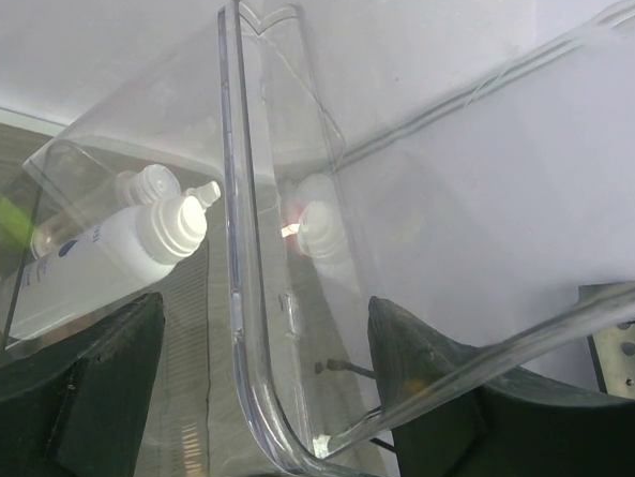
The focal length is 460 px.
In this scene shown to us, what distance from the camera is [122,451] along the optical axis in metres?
0.104

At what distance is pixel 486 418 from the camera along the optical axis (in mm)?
71

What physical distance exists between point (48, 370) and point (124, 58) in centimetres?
50.1

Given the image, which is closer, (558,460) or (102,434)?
(558,460)

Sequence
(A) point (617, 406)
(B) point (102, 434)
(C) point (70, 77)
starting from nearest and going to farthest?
1. (A) point (617, 406)
2. (B) point (102, 434)
3. (C) point (70, 77)

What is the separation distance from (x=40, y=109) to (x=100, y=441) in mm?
535

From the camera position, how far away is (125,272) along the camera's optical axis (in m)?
0.231

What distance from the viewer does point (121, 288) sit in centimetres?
23.6

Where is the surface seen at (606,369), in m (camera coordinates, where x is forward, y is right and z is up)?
(0.779, 0.461, -0.210)

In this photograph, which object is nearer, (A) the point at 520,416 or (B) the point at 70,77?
(A) the point at 520,416

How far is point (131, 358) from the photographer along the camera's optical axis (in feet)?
0.358

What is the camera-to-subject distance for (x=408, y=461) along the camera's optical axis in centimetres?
11.0

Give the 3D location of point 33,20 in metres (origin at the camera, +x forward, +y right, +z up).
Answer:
(0.399, -0.259, 0.199)

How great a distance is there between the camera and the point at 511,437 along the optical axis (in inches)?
2.51

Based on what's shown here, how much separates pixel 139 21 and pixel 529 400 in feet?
1.658

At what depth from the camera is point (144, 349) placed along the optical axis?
0.120 meters

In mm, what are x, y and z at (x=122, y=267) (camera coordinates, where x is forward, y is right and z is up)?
(230, -101, -15)

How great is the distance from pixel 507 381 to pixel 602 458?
28 millimetres

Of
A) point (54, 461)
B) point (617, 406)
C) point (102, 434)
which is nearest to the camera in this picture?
point (617, 406)

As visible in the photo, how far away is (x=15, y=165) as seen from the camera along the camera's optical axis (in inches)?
17.97

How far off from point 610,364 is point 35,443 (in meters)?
0.892
